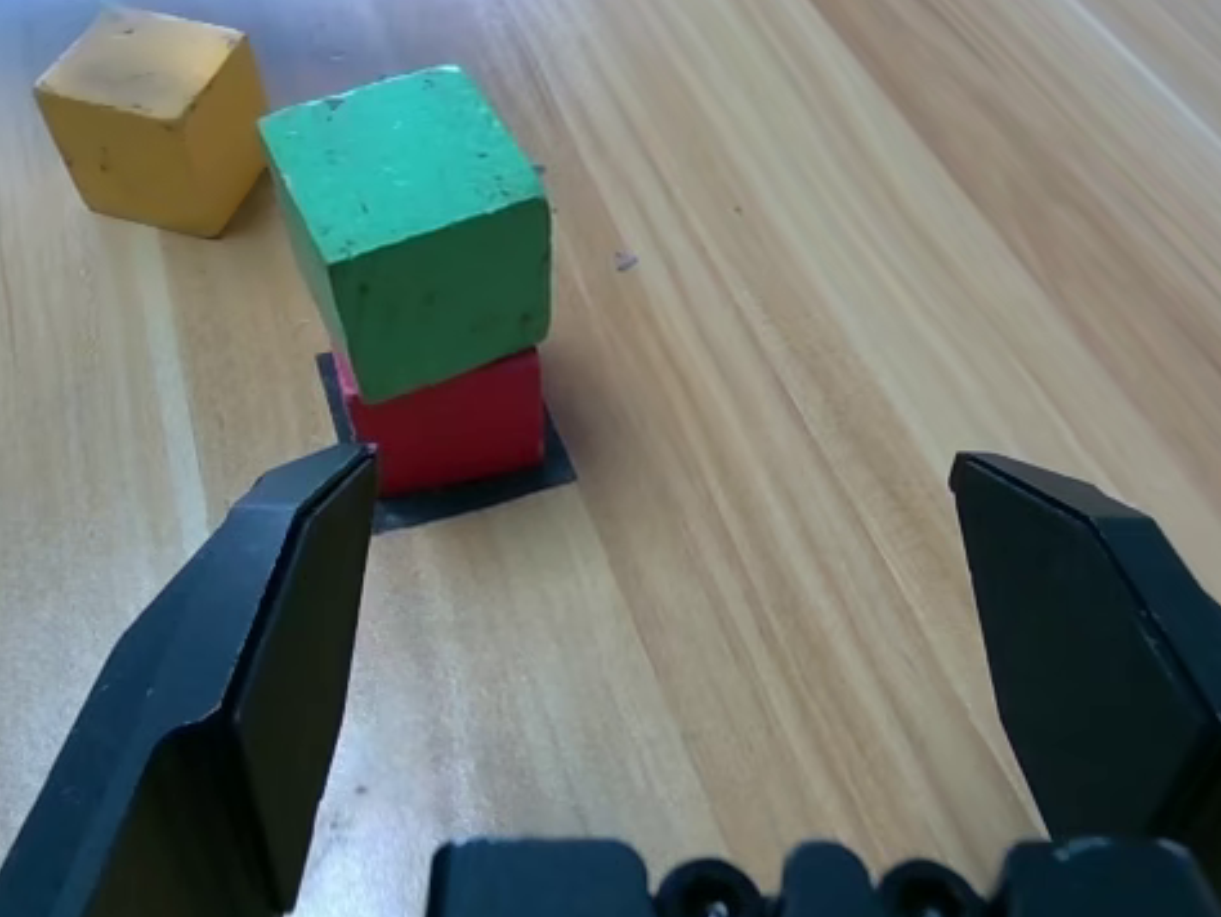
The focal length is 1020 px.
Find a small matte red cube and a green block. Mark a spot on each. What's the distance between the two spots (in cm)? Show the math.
Small matte red cube: pixel (467, 428), depth ≈ 21.5 cm
Green block: pixel (416, 204), depth ≈ 17.0 cm
Offset in the image plane ≈ 3.8 cm
Depth offset = 21.5 - 17.0 = 4.5 cm
Distance = √(offset in the image plane² + depth offset²) = √(3.8² + 4.5²) = 5.9 cm
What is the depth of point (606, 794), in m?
0.193
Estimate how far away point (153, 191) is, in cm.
26.1
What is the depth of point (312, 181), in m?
0.172
